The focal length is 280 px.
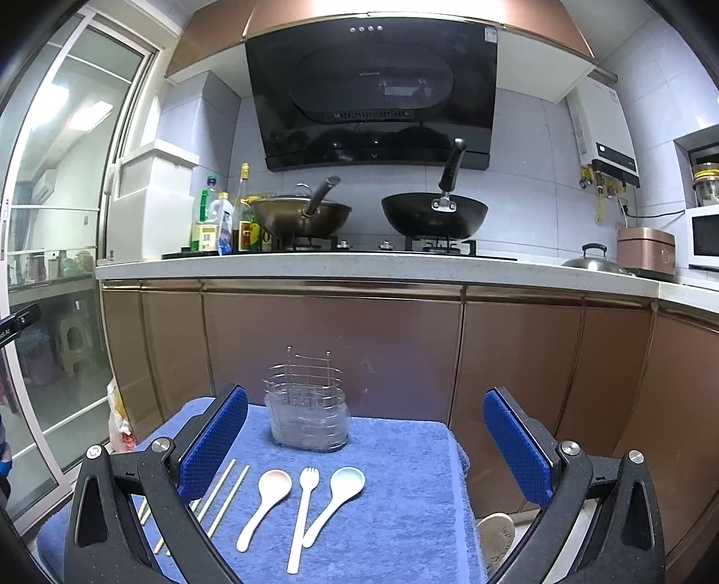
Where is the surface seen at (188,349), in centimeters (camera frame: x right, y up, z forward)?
(-45.1, -11.0, 59.7)

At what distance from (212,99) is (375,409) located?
1323 millimetres

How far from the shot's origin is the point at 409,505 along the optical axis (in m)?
0.317

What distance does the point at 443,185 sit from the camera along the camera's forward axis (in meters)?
0.579

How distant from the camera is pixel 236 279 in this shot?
546 mm

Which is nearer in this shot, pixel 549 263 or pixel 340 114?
pixel 340 114

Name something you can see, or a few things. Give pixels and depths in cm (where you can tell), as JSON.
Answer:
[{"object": "pale blue spoon", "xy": [334, 497], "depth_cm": 32.8}, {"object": "white fork", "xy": [302, 516], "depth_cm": 29.1}, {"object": "blue towel", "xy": [404, 516], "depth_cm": 29.6}, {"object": "wire caddy", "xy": [307, 406]}, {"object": "pink spoon", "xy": [266, 502], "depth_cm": 30.4}, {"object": "chopsticks", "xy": [228, 499], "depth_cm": 29.7}]

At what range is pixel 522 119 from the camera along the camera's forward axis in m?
0.884

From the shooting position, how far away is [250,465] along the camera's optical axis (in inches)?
15.20

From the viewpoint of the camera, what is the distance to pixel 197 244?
755 mm

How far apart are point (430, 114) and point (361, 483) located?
1.006m

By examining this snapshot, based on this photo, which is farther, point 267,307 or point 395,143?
point 395,143

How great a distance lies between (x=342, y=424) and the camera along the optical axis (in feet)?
1.483

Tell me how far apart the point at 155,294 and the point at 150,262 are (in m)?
0.090

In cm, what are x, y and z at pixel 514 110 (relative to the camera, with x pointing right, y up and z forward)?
(67.2, 88.4, 88.0)

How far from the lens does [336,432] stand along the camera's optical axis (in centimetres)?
44.7

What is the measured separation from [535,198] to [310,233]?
0.927m

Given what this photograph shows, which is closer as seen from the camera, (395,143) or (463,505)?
(463,505)
